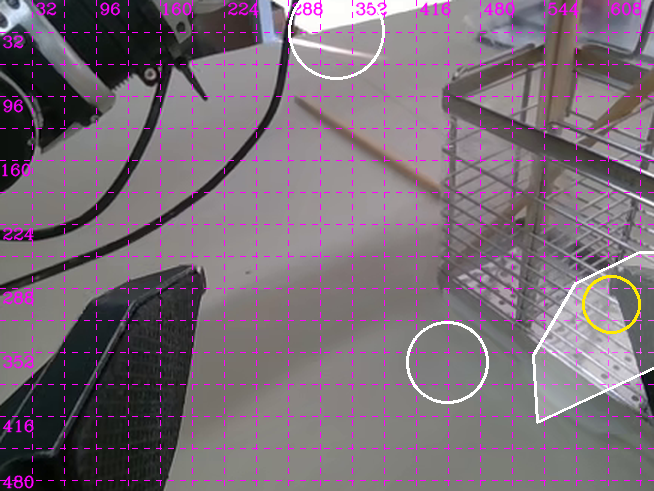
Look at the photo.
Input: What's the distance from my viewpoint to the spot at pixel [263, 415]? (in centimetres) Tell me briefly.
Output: Close to 31.0 centimeters.
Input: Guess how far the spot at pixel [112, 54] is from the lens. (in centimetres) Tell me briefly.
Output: Close to 25.0 centimeters.
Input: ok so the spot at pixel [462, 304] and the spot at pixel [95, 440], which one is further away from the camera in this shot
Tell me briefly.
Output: That would be the spot at pixel [462, 304].
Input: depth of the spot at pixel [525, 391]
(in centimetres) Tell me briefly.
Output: The camera is 31.3 centimeters from the spot at pixel [525, 391].
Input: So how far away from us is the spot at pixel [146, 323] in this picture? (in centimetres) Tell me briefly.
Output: The spot at pixel [146, 323] sits about 7.6 centimeters away.
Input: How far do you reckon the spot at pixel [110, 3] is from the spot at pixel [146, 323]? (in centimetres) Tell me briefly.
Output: Around 21.0 centimeters, point to point.
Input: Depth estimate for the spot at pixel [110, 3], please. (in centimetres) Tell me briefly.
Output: About 24.2 centimeters from the camera.
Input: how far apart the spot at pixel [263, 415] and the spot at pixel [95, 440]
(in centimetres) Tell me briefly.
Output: Straight line: 25.7 centimeters.
